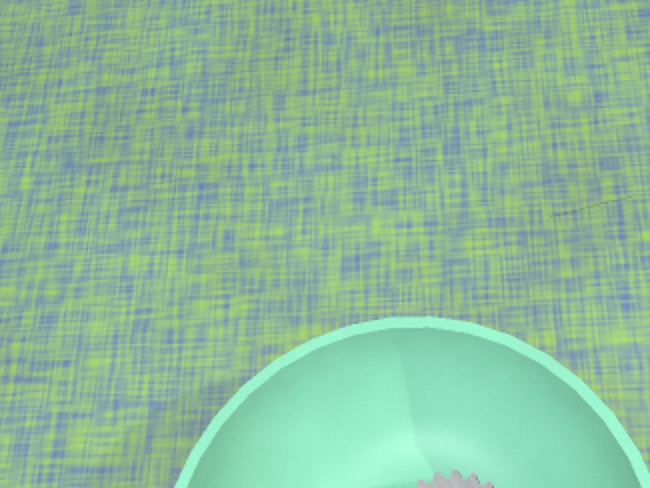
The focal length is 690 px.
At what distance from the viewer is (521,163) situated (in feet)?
0.775

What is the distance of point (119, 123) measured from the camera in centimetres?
28.1

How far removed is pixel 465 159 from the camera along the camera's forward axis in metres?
0.242

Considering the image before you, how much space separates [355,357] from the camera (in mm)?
189

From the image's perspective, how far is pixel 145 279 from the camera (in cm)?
25.1
